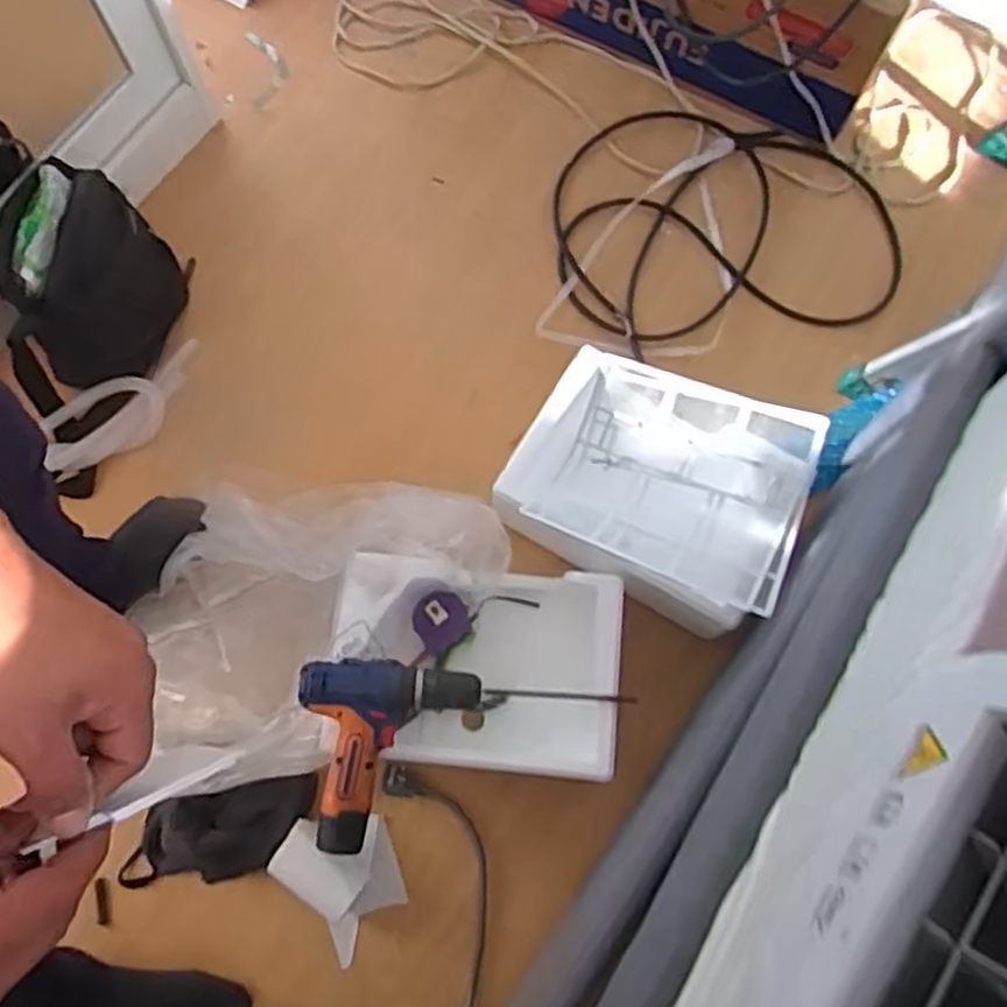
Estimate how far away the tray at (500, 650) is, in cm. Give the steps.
Edge pixels: (330, 648), (621, 648)
Physical span ≈ 35.1 cm
Span in pixels = 621 - 330 = 291 px
Focal length ≈ 820 px
Distance = focal length × physical span / span in pixels = 820 × 35.1 / 291 = 98.9 cm
